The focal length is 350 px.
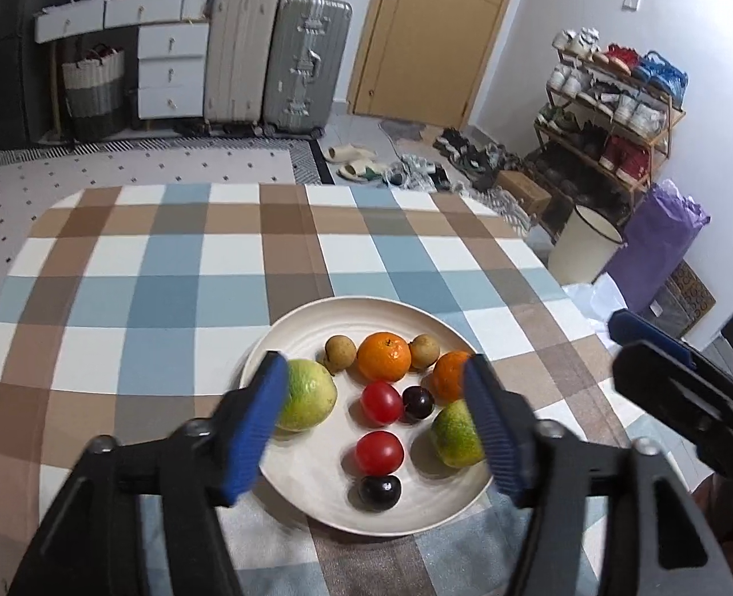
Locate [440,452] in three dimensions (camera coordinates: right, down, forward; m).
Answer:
(0.056, 0.119, 0.248)

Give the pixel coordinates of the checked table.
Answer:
(155, 280)

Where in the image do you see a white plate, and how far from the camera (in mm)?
(321, 320), 332 mm

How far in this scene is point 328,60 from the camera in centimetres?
168.4

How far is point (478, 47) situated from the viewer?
2.26 m

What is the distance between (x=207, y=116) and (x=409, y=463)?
2.11 metres

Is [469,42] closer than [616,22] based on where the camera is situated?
No

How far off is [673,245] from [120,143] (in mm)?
2815

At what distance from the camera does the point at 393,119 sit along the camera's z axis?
8.709 feet

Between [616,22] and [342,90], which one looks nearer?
[616,22]

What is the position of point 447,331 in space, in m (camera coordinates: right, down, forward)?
(0.081, 0.034, 0.345)

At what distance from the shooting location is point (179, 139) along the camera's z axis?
1661 mm

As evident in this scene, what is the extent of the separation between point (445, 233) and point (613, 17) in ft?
7.19

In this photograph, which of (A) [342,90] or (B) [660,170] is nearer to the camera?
(B) [660,170]

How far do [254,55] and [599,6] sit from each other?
2201 mm

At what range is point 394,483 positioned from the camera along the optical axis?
0.748ft

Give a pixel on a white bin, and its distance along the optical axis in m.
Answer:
[584, 246], 1.263 m

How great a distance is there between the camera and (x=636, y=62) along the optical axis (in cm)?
98.7

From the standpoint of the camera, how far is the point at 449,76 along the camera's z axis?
2.44m

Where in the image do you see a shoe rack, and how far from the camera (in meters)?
[607,108], 1.184 meters

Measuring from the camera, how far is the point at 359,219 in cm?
50.0
